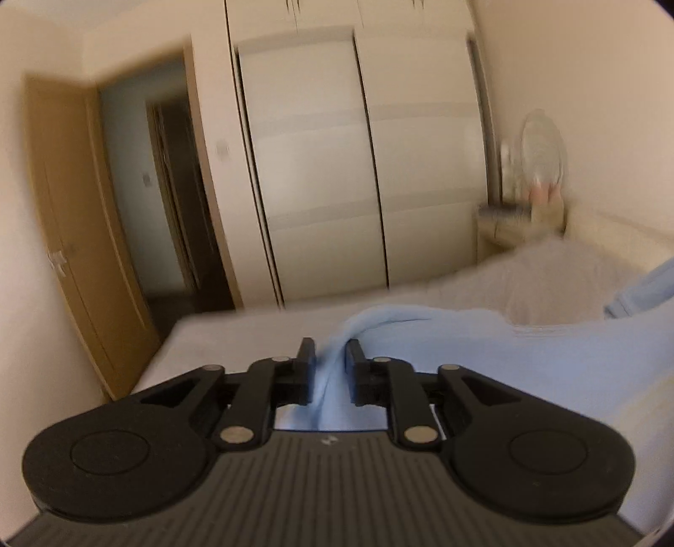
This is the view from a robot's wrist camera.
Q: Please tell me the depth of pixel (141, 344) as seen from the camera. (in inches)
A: 79.6 inches.
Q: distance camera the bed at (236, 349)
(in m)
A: 1.016 metres.
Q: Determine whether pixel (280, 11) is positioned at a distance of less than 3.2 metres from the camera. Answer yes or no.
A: Yes.
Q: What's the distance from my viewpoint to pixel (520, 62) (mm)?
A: 1529 millimetres.
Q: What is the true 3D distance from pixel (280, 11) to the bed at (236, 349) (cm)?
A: 219.0 centimetres.
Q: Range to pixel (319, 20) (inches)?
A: 67.1 inches.
